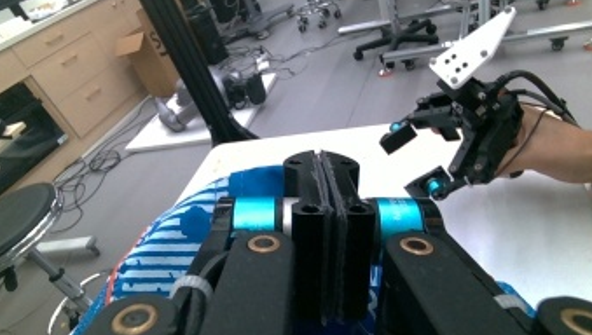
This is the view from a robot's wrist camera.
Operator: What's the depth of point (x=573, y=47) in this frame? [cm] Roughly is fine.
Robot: ~184 centimetres.
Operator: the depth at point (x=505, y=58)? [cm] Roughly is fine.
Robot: ~197 centimetres.
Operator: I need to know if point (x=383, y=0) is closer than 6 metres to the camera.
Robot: Yes.
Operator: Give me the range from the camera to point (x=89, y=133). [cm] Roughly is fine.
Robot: ~270 centimetres.
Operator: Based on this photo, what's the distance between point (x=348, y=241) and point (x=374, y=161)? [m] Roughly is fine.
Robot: ~0.51 metres.
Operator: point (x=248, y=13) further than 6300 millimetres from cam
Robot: No.
